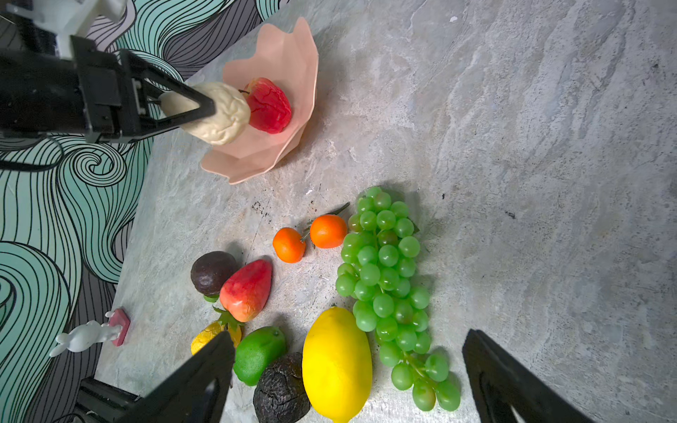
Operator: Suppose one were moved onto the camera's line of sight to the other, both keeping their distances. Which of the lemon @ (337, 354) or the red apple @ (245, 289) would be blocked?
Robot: the red apple
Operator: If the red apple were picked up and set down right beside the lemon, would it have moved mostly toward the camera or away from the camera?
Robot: toward the camera
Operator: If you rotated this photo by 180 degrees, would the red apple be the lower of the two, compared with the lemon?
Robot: yes
